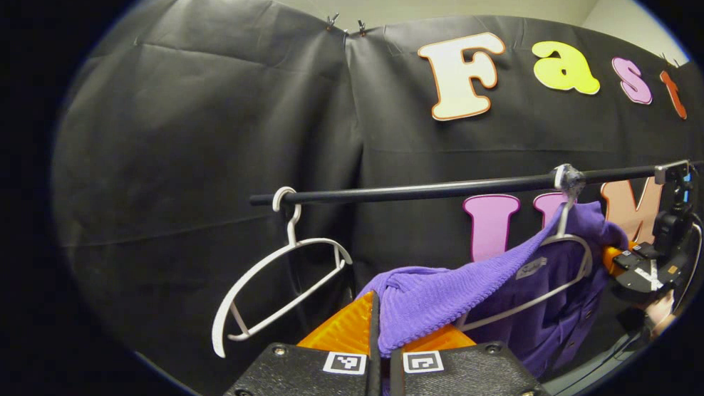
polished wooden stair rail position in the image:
can't see any polished wooden stair rail
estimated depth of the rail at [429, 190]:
8.9 inches
